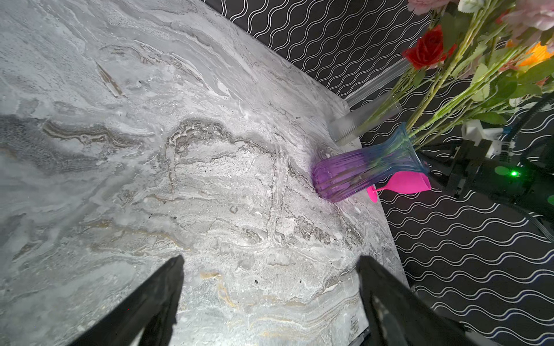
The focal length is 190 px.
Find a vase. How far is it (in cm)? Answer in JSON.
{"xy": [345, 173], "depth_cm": 44.0}
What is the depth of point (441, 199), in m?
0.634
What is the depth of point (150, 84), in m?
0.298
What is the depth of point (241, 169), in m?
0.356
